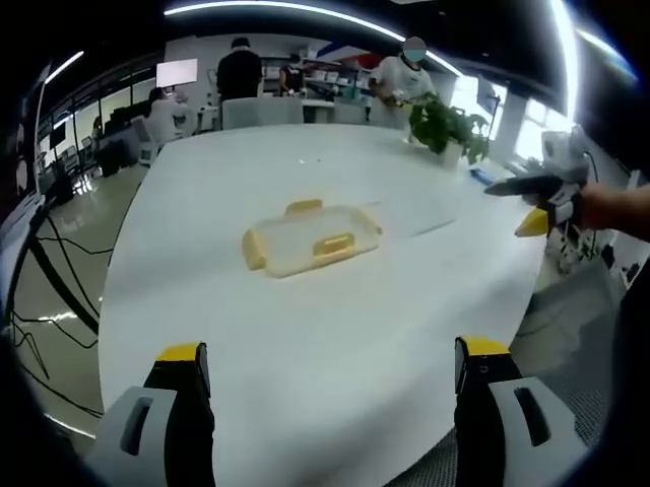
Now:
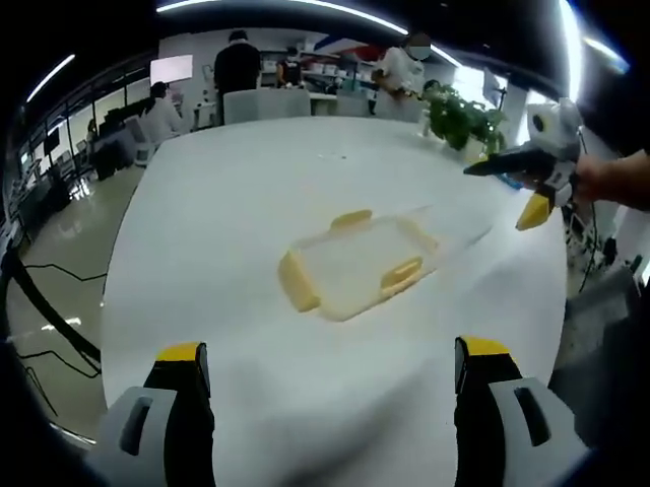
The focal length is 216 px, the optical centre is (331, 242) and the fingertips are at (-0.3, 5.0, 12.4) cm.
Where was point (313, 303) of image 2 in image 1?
[260, 265]
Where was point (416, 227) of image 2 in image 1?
[364, 216]
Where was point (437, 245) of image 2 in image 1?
[380, 230]
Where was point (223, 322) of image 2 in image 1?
[195, 288]
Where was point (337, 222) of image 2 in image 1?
[291, 208]
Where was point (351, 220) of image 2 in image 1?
[304, 207]
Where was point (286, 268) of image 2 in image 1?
[246, 240]
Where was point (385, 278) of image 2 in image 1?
[316, 247]
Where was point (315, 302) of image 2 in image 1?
[262, 264]
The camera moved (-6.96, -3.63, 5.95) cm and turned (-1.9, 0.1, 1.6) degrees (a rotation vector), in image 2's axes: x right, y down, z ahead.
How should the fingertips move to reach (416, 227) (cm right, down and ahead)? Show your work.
In image 1: (364, 216)
Lens distortion: too large to triangulate
Depth ≈ 29.4 cm
Right of the camera ≈ 12.3 cm
Down from the camera ≈ -2.1 cm
Offset = (right, down, depth) − fingertips = (12.3, -2.1, 29.4) − (-0.3, 5.0, 12.4) = (12.6, -7.1, 17.0) cm
Between the fingers? no
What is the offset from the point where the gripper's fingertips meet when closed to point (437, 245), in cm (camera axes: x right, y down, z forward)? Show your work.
In image 1: (380, 230)
Lens distortion: too large to triangulate
Depth ≈ 27.8 cm
Right of the camera ≈ 14.9 cm
Down from the camera ≈ 0.3 cm
Offset = (right, down, depth) − fingertips = (14.9, 0.3, 27.8) − (-0.3, 5.0, 12.4) = (15.2, -4.7, 15.4) cm
Between the fingers? no
